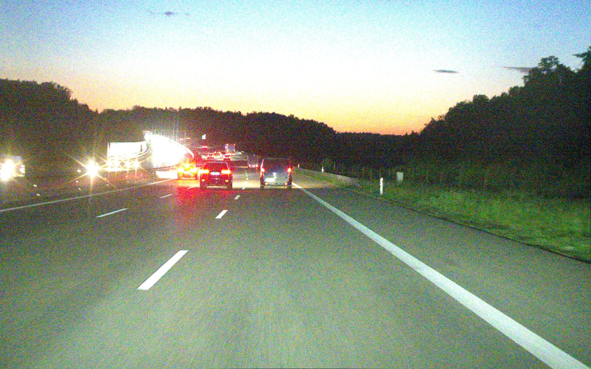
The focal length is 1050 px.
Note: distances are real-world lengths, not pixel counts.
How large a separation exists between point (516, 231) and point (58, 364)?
19.4 metres

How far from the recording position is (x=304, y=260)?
17439 mm

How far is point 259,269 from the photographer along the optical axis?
52.5 ft

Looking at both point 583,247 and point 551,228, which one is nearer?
point 583,247

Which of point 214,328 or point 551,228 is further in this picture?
point 551,228

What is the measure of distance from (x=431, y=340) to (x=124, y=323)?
3.01 meters

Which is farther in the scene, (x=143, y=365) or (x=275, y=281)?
(x=275, y=281)

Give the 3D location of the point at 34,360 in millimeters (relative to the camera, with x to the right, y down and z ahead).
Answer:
(-2049, 1416, 8351)

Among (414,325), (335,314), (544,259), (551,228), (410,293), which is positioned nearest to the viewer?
(414,325)

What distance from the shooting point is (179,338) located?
9.55 metres

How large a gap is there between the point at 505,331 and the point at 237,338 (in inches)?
104

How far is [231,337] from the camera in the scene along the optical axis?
965 cm

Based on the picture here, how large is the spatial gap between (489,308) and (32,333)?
203 inches

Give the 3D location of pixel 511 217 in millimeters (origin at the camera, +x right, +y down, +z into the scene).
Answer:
(6448, 1083, 31199)

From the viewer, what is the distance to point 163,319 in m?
10.7

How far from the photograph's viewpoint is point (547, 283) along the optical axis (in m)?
14.6

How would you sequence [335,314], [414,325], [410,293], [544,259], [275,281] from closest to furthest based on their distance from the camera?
[414,325] < [335,314] < [410,293] < [275,281] < [544,259]

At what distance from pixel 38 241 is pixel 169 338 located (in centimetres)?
1231

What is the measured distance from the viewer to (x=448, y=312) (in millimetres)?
11514

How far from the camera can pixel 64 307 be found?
11443 mm

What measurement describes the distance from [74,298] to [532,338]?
532cm

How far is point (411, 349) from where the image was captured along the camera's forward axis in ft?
29.8

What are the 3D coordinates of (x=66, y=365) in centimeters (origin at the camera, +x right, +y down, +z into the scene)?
(-176, 142, 816)
